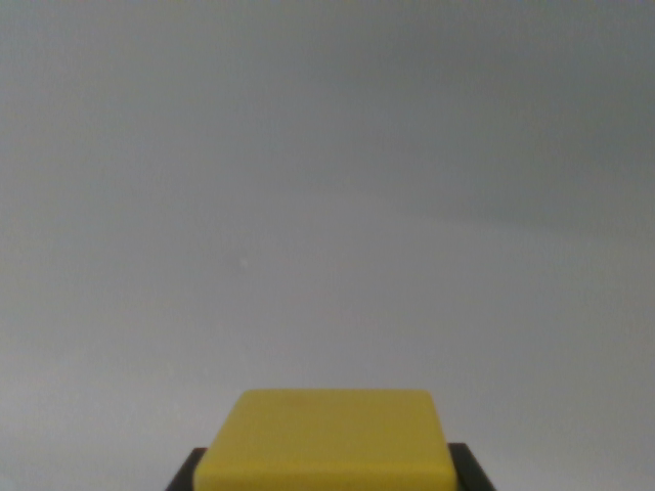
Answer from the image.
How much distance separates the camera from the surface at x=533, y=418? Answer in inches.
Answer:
~11.7 in
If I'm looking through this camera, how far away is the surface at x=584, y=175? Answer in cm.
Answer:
~28.1 cm
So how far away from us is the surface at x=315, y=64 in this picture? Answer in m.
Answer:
~0.286 m
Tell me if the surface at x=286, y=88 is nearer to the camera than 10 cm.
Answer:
No
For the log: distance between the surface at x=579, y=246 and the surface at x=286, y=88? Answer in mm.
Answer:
~152 mm
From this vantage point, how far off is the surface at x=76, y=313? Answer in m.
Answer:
~0.314 m
